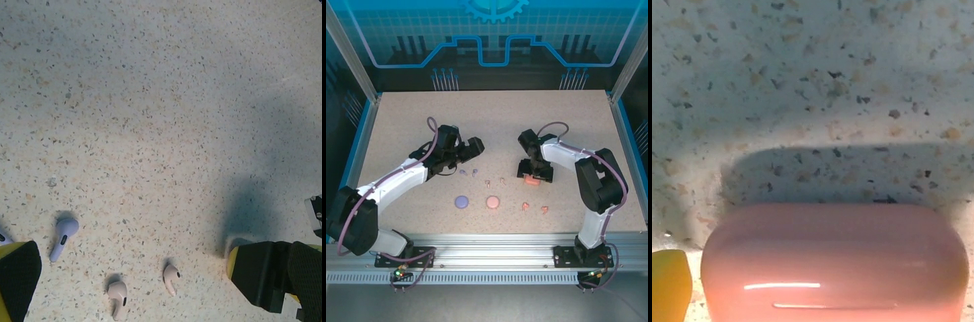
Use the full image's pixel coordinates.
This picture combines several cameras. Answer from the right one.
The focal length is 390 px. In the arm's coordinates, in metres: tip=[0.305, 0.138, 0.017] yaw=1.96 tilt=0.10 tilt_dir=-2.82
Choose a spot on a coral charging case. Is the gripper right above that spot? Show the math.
Coral charging case: at (833, 276)
Where the gripper would land: (847, 269)
Offset right in the image ≈ -0.004 m
Offset up in the image ≈ 0.008 m
Image right, in the arm's axes = (cos(yaw), sin(yaw)) = (cos(1.96), sin(1.96)) = (-0.379, 0.925)
Image up, in the arm's axes = (-sin(yaw), cos(yaw)) = (-0.925, -0.379)
Move = offset right × image right + offset up × image up = -0.004 × (-0.379, 0.925) + 0.008 × (-0.925, -0.379) = (-0.006, -0.007) m
New position = tip + move = (0.305, 0.138) + (-0.006, -0.007) = (0.299, 0.131) m
Length of the move = √((-0.006)² + (-0.007)²) = 0.009 m
Lined up (within 0.02 m)? 0.009 < 0.02, so yes
